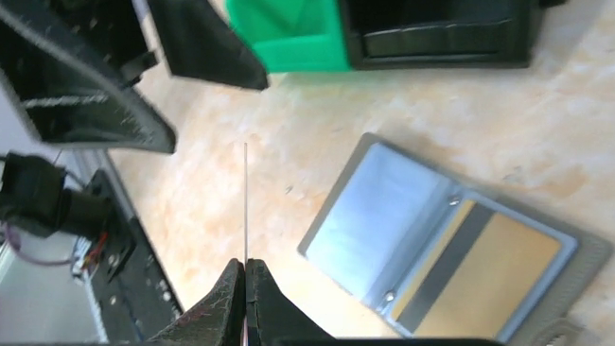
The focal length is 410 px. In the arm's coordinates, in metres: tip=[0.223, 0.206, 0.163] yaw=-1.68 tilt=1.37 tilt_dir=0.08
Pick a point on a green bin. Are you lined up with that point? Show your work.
Green bin: pixel (283, 13)
Where the gripper would land if lowered vertically: (408, 317)
Offset right in the image: about -0.067 m
Offset up in the image: about 0.287 m
Image right, in the arm's axes = (cos(yaw), sin(yaw)) = (cos(-1.68), sin(-1.68)) = (-0.109, -0.994)
Image up, in the arm's axes = (-sin(yaw), cos(yaw)) = (0.994, -0.109)
Move = offset right * image right + offset up * image up = -0.067 * (-0.109, -0.994) + 0.287 * (0.994, -0.109) = (0.293, 0.035) m
Target = tip + move = (0.223, 0.206) + (0.293, 0.035) = (0.516, 0.241) m
Length of the move = sqrt(0.293^2 + 0.035^2) = 0.295 m
Lined up (within 0.02 m)? 0.295 >= 0.02, so no
